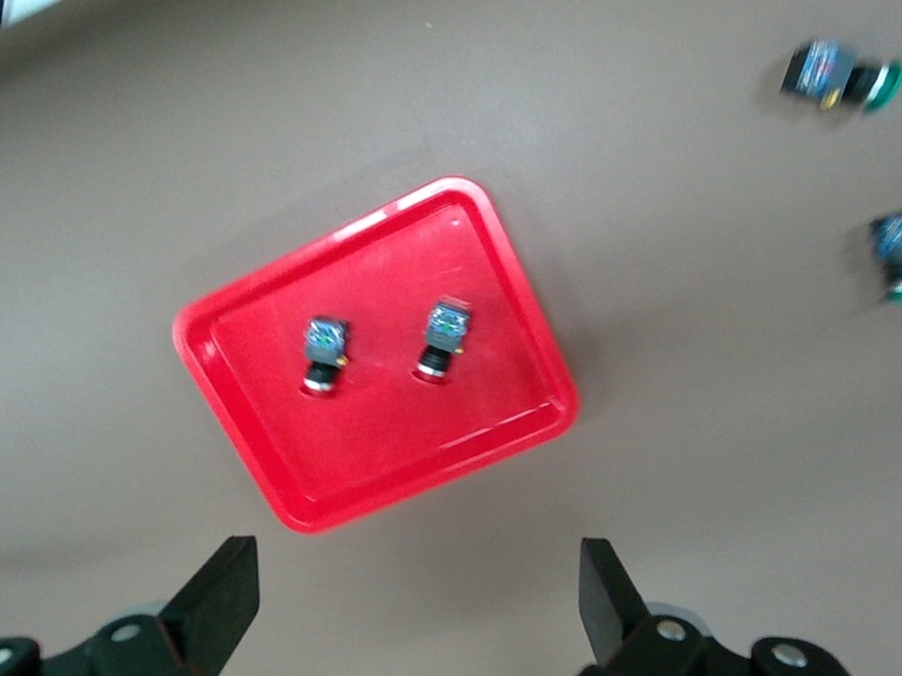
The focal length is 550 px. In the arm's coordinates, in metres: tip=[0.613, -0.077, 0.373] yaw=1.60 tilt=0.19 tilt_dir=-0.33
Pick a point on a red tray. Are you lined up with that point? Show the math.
Red tray: at (392, 435)
Where the gripper would land: (469, 310)
Gap right in the image ≈ -0.081 m
Gap up in the image ≈ -0.134 m
Image right, in the arm's axes = (cos(yaw), sin(yaw)) = (cos(1.60), sin(1.60)) = (-0.029, 1.000)
Image up, in the arm's axes = (-sin(yaw), cos(yaw)) = (-1.000, -0.029)
Move = gap right × image right + gap up × image up = -0.081 × (-0.029, 1.000) + (-0.134) × (-1.000, -0.029) = (0.136, -0.077) m
Target = tip + move = (0.613, -0.077) + (0.136, -0.077) = (0.749, -0.154) m
Length of the move = √(0.136² + (-0.077)²) = 0.156 m
Lined up (within 0.02 m)? 0.156 ≥ 0.02, so no
